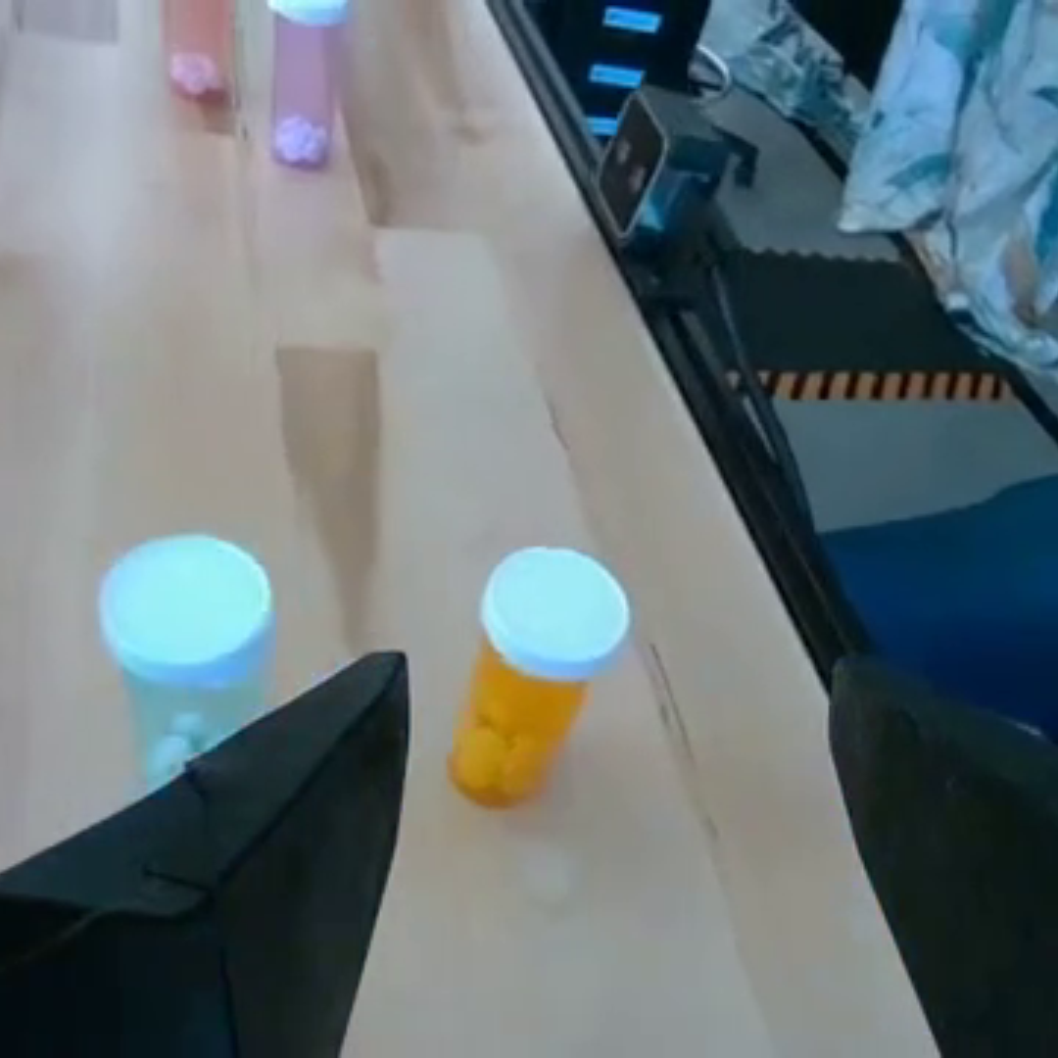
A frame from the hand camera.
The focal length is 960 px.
1. Estimate the white cap at pixel 556,612's real width, not how big it looks in the image.
1: 4.2 centimetres 2: 2.7 centimetres 3: 6.7 centimetres 4: 10.6 centimetres
2
2. How far does the camera sit from the white cap at pixel 556,612?
1: 8.6 centimetres 2: 17.6 centimetres
2
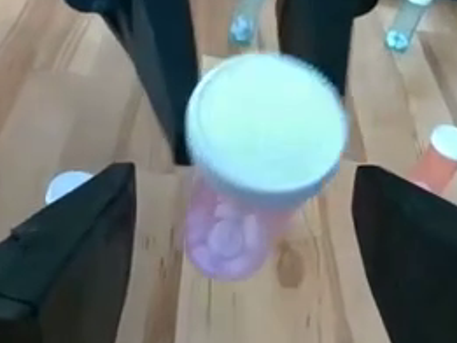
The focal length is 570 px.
3. How far does the camera sit from the white cap at pixel 267,118?
1: 8.7 centimetres 2: 17.1 centimetres 3: 4.4 centimetres
1
